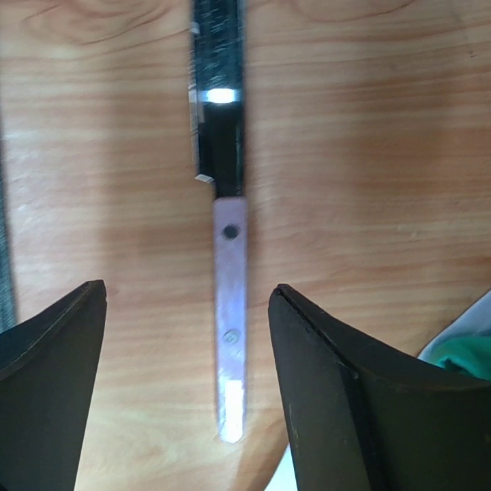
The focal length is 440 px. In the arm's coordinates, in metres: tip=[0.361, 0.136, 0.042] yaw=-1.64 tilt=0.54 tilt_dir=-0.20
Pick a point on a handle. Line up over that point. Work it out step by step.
Handle: at (230, 297)
Where the gripper would land: (180, 264)
Offset right in the picture ≈ 0.020 m
Offset up in the picture ≈ -0.014 m
Picture right, in the arm's axes = (cos(yaw), sin(yaw)) = (cos(-1.64), sin(-1.64)) = (-0.069, -0.998)
Picture up, in the arm's axes = (-sin(yaw), cos(yaw)) = (0.998, -0.069)
Move = offset right · picture right + offset up · picture up = 0.020 · (-0.069, -0.998) + (-0.014) · (0.998, -0.069) = (-0.015, -0.019) m
Goal = tip + move = (0.361, 0.136) + (-0.015, -0.019) = (0.346, 0.117) m
Length of the move = √((-0.015)² + (-0.019)²) = 0.024 m
Lined up already (within 0.02 m)? 0.024 ≥ 0.02, so no
